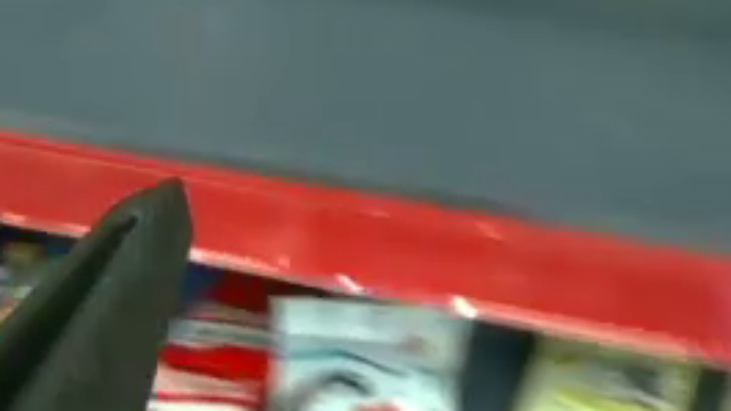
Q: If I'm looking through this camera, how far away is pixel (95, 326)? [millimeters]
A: Somewhere near 98 millimeters.
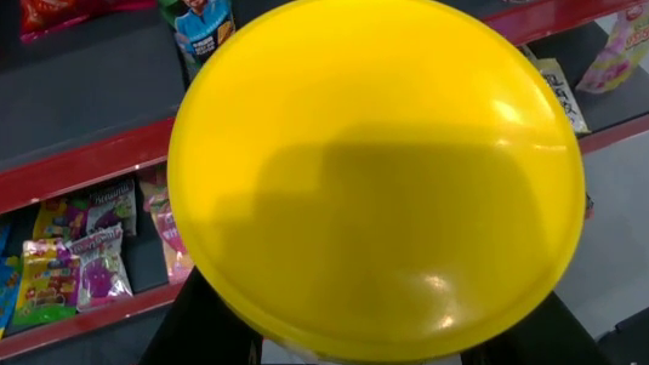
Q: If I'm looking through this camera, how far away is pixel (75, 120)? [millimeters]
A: Somewhere near 377 millimeters.
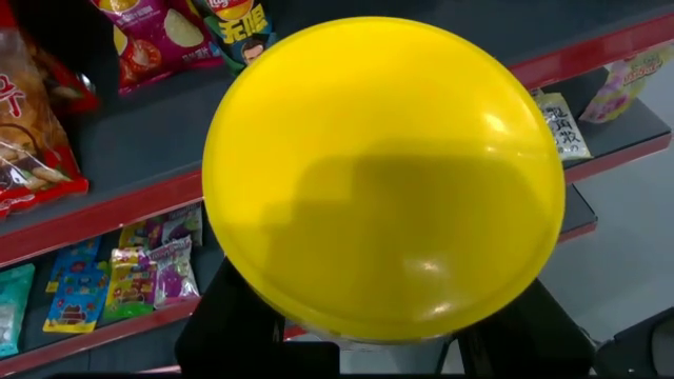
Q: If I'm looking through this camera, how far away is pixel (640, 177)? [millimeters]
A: Somewhere near 1148 millimeters.
